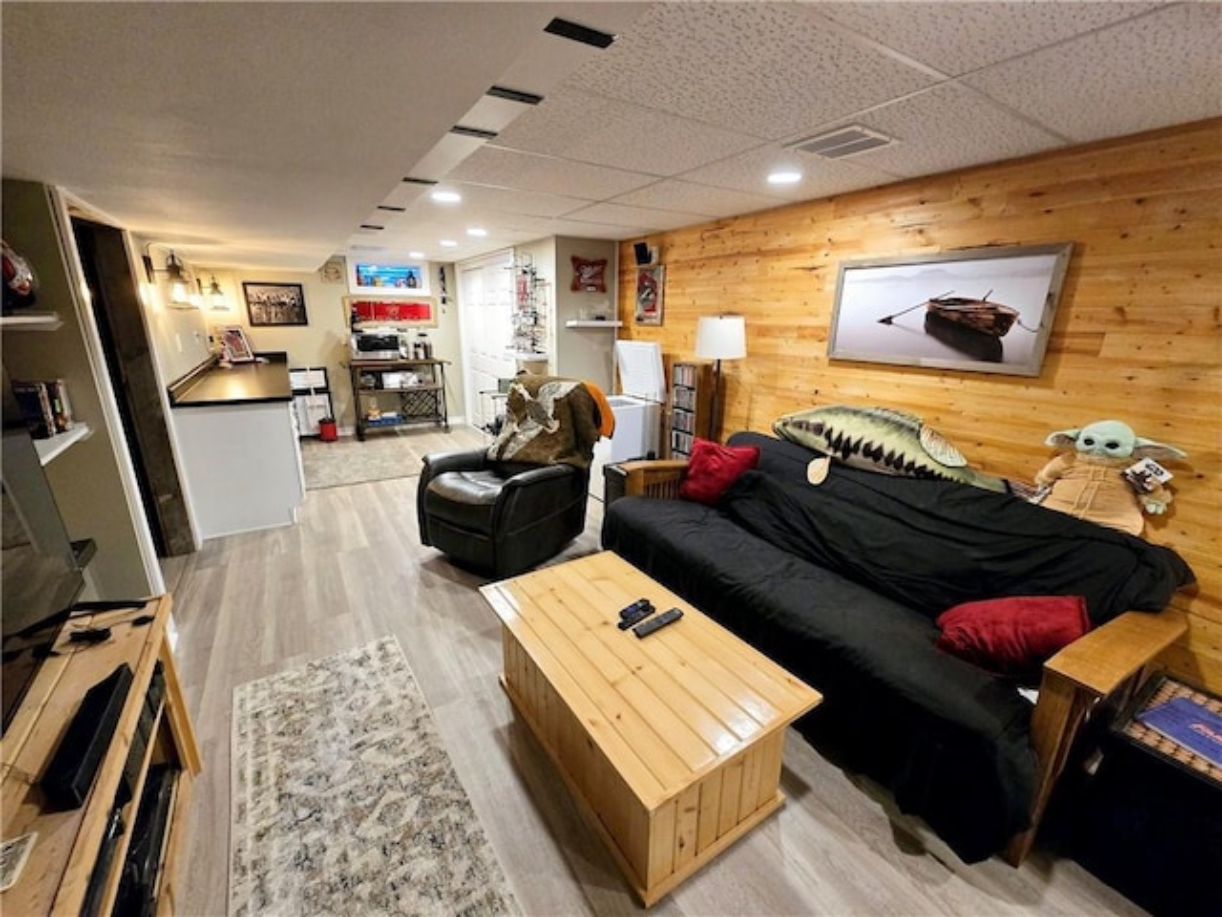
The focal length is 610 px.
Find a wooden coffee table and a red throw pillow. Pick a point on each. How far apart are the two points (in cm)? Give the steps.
Wooden coffee table: at (646, 717), depth ≈ 158.9 cm
Red throw pillow: at (1012, 631), depth ≈ 174.4 cm
Offset in the image plane ≈ 108.1 cm
Depth offset = 174.4 - 158.9 = 15.5 cm
Total distance = √(offset in the image plane² + depth offset²) = √(108.1² + 15.5²) = 109.2 cm
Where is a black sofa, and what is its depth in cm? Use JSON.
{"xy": [883, 627], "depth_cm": 192.4}
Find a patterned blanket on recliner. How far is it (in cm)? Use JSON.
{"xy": [548, 423], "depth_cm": 317.4}
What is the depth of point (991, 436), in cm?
236.3
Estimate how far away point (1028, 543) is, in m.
2.038
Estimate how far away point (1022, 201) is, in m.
2.179
